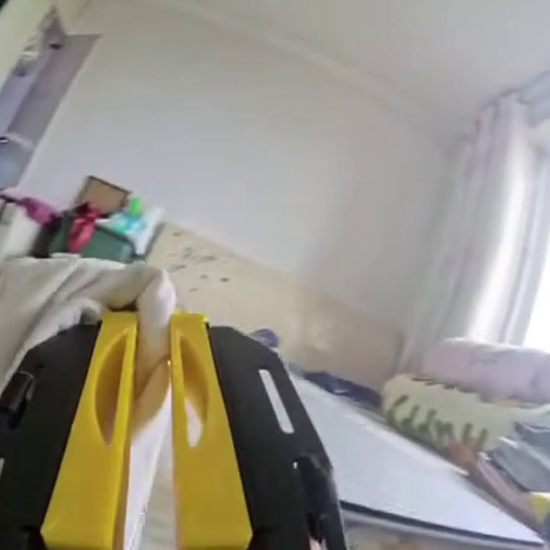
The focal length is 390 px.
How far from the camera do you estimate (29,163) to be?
3725 mm

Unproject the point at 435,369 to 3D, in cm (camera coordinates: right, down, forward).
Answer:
(132.4, 71.3, 303.7)

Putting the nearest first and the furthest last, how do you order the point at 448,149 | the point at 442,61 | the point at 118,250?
the point at 118,250 → the point at 442,61 → the point at 448,149

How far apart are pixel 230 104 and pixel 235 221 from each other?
1.460 metres

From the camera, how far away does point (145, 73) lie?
13.970 ft

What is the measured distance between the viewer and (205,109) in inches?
174.16

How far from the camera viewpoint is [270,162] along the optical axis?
4.592 metres

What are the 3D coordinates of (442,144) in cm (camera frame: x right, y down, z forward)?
(243.8, -180.2, 527.6)

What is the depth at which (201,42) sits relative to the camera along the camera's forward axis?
14.746 ft

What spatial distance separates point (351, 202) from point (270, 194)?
1.029 meters

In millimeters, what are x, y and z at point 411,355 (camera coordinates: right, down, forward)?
(1578, 869, 4365)

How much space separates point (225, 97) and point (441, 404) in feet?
12.976

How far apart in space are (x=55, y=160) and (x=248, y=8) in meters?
3.096

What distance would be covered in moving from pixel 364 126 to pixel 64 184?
3785 mm

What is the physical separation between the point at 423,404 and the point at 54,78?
5.058 meters

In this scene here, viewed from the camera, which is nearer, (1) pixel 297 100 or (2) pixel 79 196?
(2) pixel 79 196

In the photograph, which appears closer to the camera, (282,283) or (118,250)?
(118,250)

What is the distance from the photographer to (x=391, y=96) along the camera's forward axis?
511.9 centimetres

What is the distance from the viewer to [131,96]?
13.743 feet

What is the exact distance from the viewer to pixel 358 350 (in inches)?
185.91

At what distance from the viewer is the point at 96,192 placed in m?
3.945

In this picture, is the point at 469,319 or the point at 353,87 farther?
the point at 353,87

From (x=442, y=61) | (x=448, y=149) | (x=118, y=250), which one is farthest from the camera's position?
(x=448, y=149)
